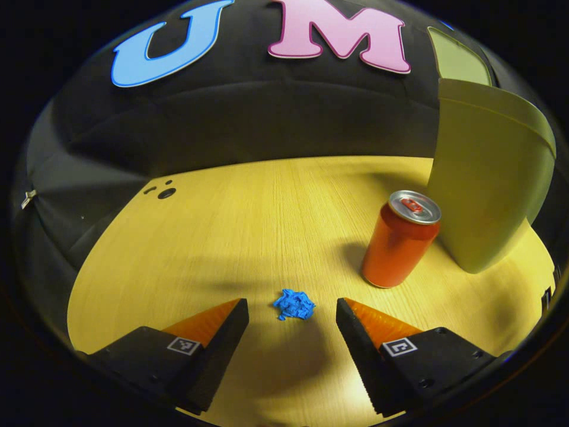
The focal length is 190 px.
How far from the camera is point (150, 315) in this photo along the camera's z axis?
0.159 meters

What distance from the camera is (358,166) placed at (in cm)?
47.3

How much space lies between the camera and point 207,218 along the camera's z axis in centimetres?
32.3

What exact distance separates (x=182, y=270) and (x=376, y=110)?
56.5 cm

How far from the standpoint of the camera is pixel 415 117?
373 mm

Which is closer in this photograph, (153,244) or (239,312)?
(239,312)

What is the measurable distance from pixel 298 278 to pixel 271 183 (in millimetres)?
268

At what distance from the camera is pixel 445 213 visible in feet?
0.743

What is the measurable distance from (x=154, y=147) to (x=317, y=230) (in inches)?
19.11

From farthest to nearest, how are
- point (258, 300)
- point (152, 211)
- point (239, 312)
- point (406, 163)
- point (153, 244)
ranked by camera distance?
point (406, 163), point (152, 211), point (153, 244), point (258, 300), point (239, 312)

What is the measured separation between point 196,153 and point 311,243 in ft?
1.351

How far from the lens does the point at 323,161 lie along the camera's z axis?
51.7 centimetres

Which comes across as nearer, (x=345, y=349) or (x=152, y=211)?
(x=345, y=349)

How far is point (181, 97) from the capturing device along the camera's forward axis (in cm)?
31.3

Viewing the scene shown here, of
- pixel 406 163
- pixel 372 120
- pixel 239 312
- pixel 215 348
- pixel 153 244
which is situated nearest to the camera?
pixel 215 348

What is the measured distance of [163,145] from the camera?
15.94 inches

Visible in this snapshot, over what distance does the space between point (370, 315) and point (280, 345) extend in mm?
100

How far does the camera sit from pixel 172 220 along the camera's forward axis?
1.064ft

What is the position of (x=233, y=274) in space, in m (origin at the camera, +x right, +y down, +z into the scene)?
(-0.064, 0.086, 0.221)

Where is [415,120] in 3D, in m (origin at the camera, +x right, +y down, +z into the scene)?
(0.367, -0.305, 0.382)

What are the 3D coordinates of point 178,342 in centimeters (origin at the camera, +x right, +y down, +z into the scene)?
(-5.4, 7.2, 6.2)

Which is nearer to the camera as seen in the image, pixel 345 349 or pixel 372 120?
pixel 345 349

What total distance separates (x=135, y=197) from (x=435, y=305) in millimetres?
708
